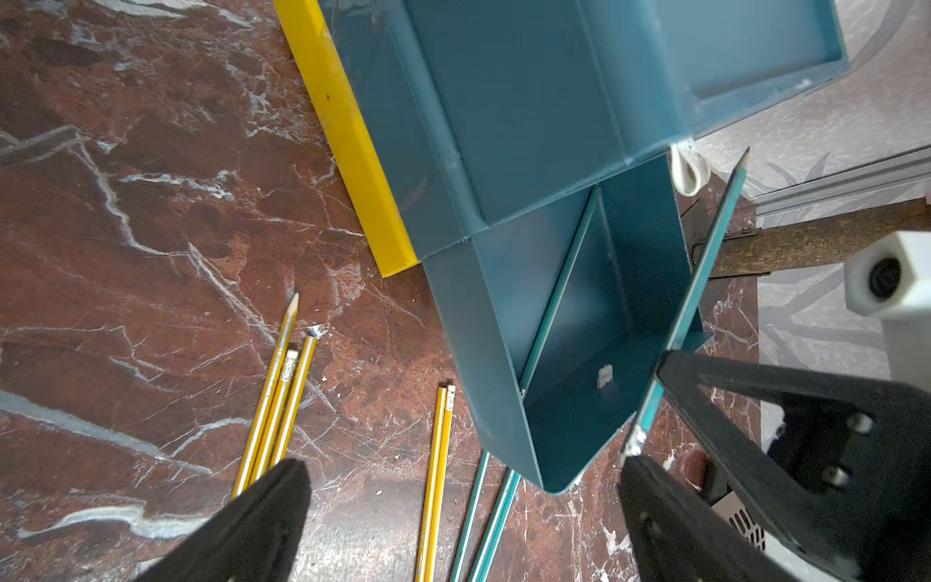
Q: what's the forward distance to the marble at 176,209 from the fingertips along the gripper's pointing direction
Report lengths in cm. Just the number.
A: 14.2
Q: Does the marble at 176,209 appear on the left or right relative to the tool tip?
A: left
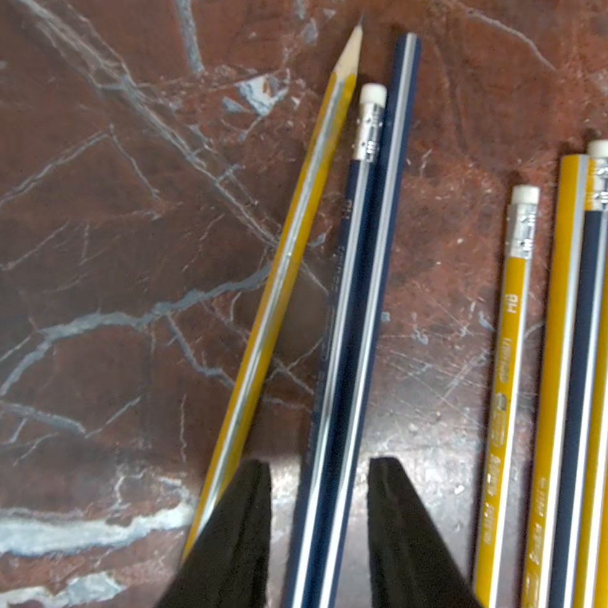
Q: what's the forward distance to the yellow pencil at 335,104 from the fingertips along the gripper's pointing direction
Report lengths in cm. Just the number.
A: 5.5
